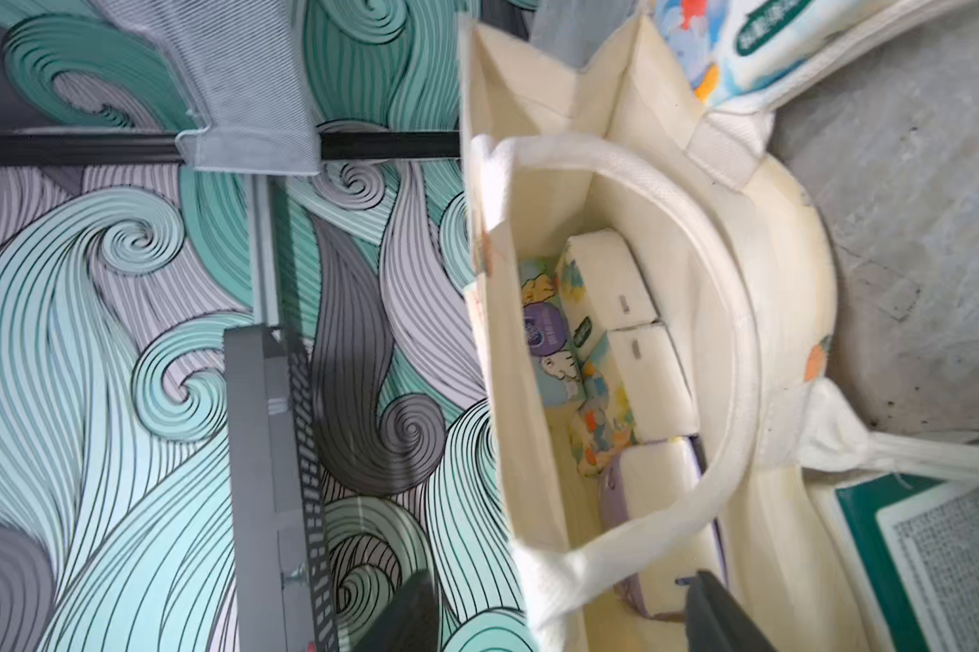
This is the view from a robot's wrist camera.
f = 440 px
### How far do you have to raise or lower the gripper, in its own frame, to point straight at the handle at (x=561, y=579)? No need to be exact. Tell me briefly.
Move the gripper 4 centimetres down.

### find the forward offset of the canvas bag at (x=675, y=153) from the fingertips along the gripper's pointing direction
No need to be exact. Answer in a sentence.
Only counting the approach direction, the canvas bag at (x=675, y=153) is forward of the fingertip plane by 21 centimetres.

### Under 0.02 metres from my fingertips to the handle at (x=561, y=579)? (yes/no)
no

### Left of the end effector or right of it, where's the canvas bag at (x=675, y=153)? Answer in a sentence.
In this image, the canvas bag at (x=675, y=153) sits on the gripper's right.

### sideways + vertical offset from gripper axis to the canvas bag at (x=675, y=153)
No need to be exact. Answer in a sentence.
Move the gripper 7 centimetres to the right and 6 centimetres up.

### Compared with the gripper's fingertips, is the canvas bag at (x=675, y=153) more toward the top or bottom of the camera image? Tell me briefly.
The canvas bag at (x=675, y=153) is nearer the top of the camera image than the gripper's fingertips.

